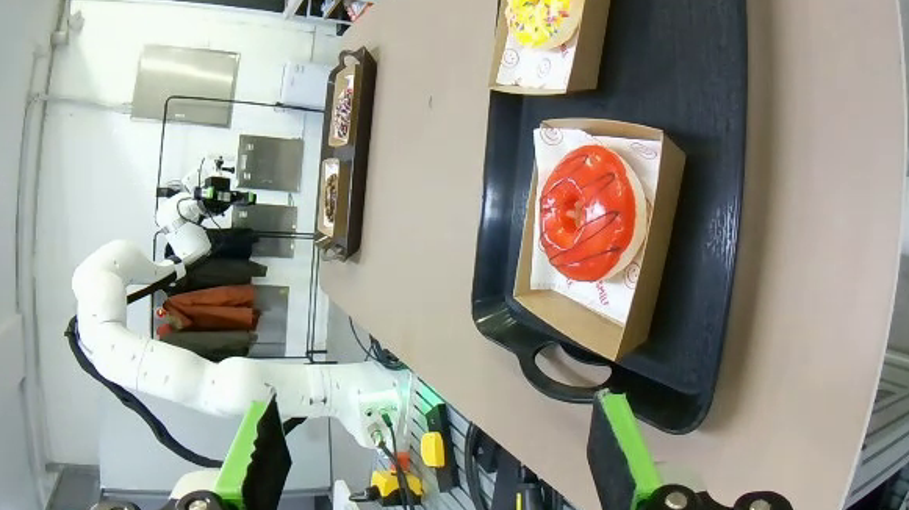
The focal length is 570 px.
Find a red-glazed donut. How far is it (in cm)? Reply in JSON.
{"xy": [595, 208], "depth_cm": 36.0}
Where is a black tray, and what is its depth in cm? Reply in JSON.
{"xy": [675, 50], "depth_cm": 33.8}
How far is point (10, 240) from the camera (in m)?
3.25
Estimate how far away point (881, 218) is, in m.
0.21
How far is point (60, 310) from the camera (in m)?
3.85
